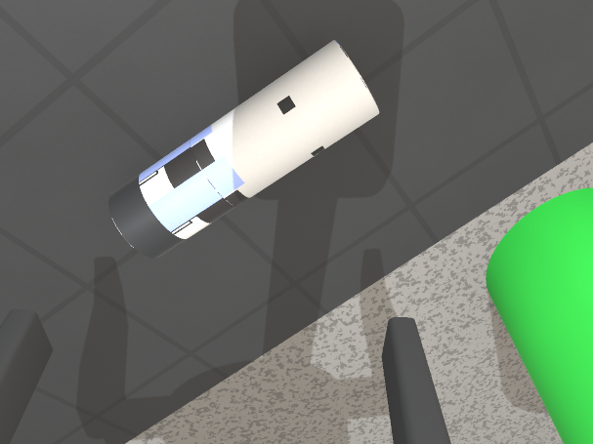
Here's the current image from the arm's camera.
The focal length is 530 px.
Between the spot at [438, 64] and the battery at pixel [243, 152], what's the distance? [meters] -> Just about 0.061 m.
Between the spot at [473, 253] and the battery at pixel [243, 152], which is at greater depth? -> The more distant is the spot at [473, 253].
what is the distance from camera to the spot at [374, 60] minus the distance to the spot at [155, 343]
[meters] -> Approximately -0.045 m.
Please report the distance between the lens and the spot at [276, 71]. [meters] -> The depth is 0.137 m.
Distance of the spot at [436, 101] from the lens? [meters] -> Close to 0.152 m.
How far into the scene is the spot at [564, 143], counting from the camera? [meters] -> Approximately 0.171 m.
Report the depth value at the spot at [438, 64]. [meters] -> Estimated at 0.145 m.
